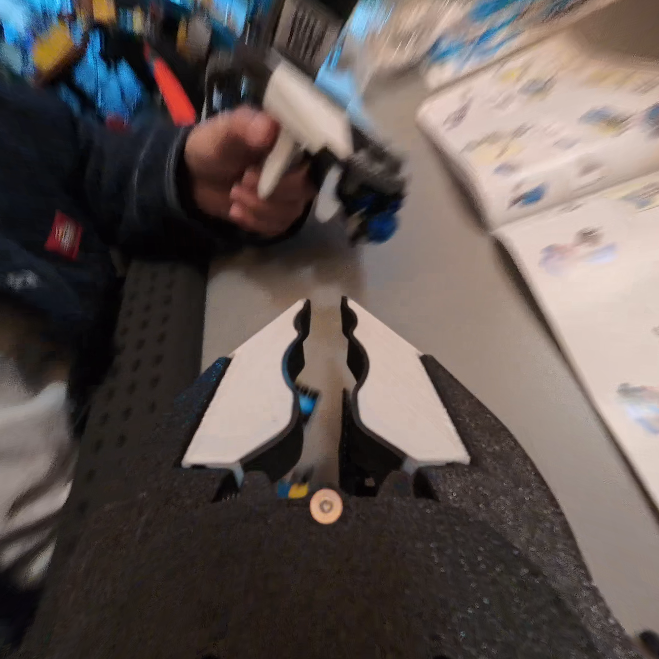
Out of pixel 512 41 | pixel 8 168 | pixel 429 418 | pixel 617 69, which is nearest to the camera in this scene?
pixel 429 418

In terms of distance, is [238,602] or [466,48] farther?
[466,48]

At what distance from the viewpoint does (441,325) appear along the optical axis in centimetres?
18.6

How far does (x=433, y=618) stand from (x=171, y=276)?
1.061 ft

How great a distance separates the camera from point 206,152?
0.670 feet

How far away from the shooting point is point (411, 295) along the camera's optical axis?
20.4 centimetres

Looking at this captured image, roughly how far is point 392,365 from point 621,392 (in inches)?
5.23

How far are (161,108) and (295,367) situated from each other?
3.840 meters

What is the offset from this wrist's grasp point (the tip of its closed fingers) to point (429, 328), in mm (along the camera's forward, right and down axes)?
(36, 69, 15)

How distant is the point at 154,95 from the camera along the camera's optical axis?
2.823 metres

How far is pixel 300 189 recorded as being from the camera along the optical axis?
0.658 ft

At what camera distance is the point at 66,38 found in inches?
85.75

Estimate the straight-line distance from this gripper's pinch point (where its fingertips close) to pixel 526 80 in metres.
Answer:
0.275

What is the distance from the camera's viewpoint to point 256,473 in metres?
0.060

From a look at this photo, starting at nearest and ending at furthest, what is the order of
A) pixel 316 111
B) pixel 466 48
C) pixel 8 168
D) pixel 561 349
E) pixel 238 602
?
pixel 238 602 < pixel 316 111 < pixel 561 349 < pixel 8 168 < pixel 466 48

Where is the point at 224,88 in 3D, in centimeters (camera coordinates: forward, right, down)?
(36.2, -13.8, -31.5)

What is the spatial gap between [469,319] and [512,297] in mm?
29

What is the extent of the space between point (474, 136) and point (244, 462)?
0.283 m

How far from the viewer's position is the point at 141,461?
0.206ft

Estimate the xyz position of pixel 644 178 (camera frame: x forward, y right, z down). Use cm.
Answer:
(17.0, 19.3, -9.3)

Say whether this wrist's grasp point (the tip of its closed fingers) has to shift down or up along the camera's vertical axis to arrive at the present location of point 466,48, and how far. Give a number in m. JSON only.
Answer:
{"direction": "up", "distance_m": 0.290}

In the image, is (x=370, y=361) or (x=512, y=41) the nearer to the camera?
(x=370, y=361)

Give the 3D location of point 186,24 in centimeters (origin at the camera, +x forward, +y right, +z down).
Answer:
(33.8, -17.5, -37.2)

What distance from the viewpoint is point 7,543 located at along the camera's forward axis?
20.1 cm

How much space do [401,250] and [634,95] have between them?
0.168 metres

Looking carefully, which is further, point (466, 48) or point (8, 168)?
point (466, 48)

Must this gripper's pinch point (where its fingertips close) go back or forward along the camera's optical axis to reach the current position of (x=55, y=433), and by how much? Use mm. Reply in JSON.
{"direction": "forward", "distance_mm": 87}
